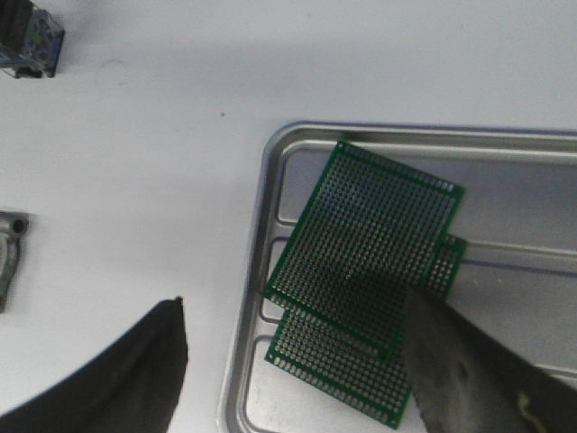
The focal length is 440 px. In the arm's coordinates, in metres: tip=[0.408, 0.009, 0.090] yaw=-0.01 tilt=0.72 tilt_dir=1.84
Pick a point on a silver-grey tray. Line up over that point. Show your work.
Silver-grey tray: pixel (516, 283)
Spot straight below the gripper: (336, 336)
Error right in the picture ≈ 0.073 m
Error up in the picture ≈ 0.018 m
Picture right, in the arm's axes = (cos(yaw), sin(yaw)) = (cos(-0.01), sin(-0.01)) = (1.000, -0.010)
Picture up, in the arm's axes = (-sin(yaw), cos(yaw)) = (0.010, 1.000)
Move = error right · picture right + error up · picture up = 0.073 · (1.000, -0.010) + 0.018 · (0.010, 1.000) = (0.073, 0.017) m
New position = tip + move = (0.408, 0.009) + (0.073, 0.017) = (0.481, 0.026) m
Distance to move = √(0.073² + 0.017²) = 0.075 m
Lined up already (within 0.02 m)? 0.075 ≥ 0.02, so no
